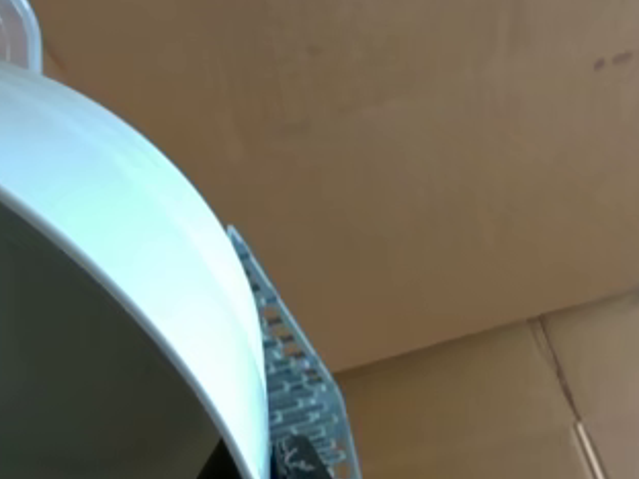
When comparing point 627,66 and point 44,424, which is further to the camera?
point 627,66

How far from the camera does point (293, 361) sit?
0.90 meters

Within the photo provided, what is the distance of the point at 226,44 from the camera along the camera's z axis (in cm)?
63.4

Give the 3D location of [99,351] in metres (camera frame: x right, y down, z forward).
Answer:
(-0.044, 0.022, 0.130)

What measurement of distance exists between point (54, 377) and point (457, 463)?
115.7cm

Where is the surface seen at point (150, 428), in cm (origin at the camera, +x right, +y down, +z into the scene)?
(-3.4, 3.8, 13.1)

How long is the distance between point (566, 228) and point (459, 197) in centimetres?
22.0

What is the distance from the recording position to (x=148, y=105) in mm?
675

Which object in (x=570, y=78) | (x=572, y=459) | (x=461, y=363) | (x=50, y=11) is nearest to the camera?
(x=50, y=11)

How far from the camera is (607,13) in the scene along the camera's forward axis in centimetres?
70.0

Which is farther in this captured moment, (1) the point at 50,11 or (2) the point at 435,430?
(2) the point at 435,430

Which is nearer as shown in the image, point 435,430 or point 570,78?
point 570,78

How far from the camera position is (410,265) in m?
1.03

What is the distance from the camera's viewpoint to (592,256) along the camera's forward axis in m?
1.12

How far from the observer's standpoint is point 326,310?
109.6cm

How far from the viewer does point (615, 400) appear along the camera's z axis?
1.20 meters

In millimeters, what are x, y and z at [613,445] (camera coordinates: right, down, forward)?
(488, 344, 1155)

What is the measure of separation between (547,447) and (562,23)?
2.498 feet

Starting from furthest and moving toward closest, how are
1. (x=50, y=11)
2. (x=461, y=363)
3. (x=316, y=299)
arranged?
(x=461, y=363)
(x=316, y=299)
(x=50, y=11)

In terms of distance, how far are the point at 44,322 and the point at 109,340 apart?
0.54 inches

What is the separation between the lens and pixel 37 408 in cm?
13.2

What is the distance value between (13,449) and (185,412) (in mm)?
38
